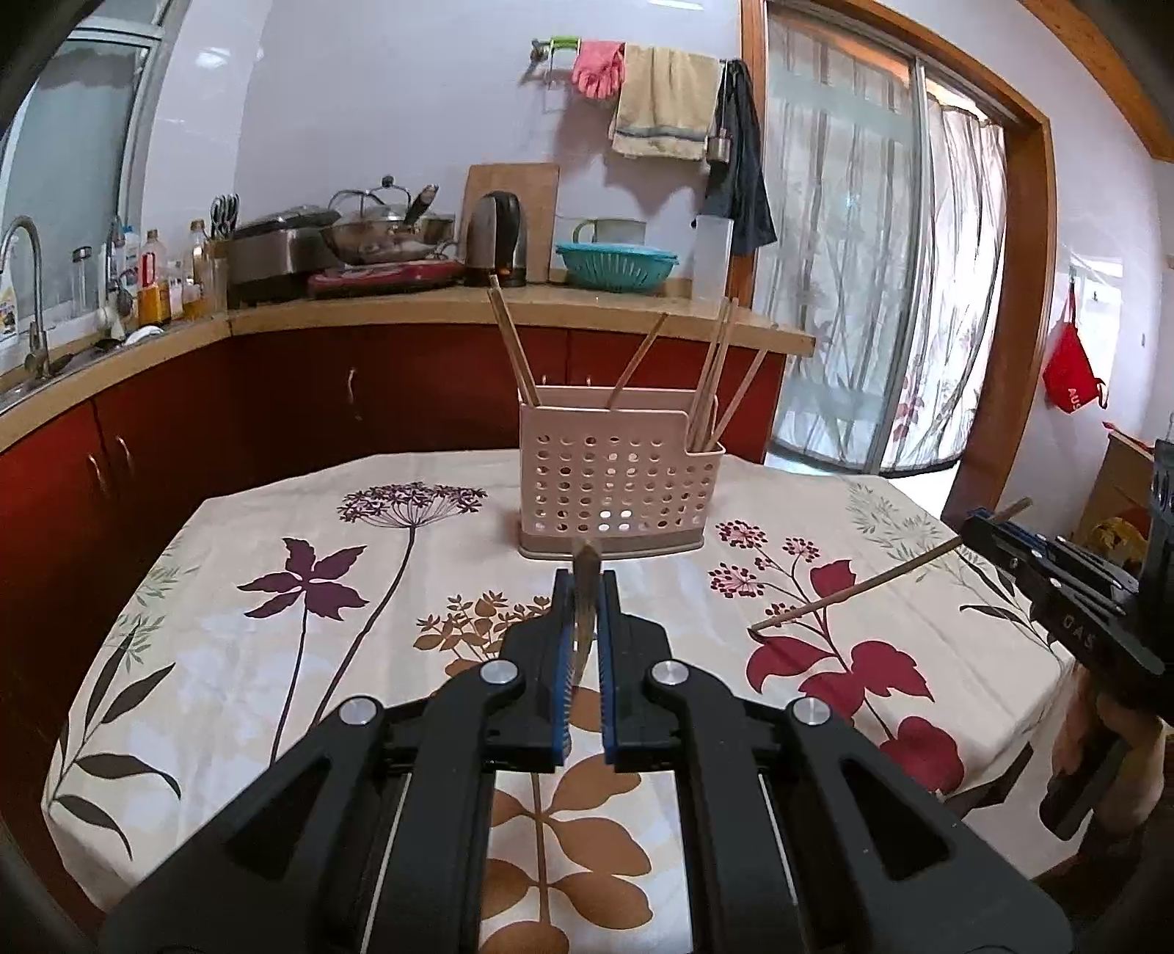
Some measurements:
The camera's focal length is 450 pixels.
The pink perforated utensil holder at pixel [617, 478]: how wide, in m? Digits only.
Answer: 0.178
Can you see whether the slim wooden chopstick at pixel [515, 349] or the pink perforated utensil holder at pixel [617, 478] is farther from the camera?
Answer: pink perforated utensil holder
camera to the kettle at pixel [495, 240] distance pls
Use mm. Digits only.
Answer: 880
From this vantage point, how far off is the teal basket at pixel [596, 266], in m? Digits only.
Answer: 0.933
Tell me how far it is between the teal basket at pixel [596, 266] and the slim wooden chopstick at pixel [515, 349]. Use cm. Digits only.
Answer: 71.9
